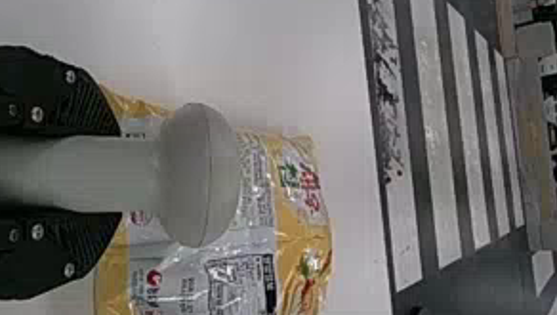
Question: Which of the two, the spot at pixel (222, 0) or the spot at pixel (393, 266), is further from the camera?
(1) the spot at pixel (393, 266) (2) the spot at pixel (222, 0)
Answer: (1)

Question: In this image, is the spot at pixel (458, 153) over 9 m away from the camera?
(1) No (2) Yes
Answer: (1)

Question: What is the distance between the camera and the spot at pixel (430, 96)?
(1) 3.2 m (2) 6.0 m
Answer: (1)

